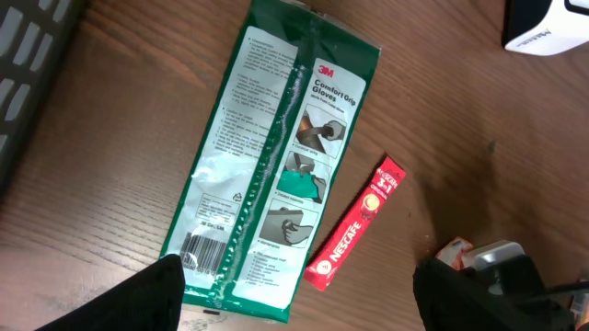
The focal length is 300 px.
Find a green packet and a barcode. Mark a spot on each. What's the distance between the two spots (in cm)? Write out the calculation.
Green packet: pixel (301, 68), depth ≈ 28.3 cm
Barcode: pixel (201, 251), depth ≈ 26.8 cm
Difference across the image ≈ 19.2 cm
Depth difference = 28.3 - 26.8 = 1.5 cm
Straight-line distance = √(difference across the image² + depth difference²) = √(19.2² + 1.5²) = 19.3 cm
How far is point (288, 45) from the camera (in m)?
0.281
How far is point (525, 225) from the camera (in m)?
0.397
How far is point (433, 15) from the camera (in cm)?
33.7
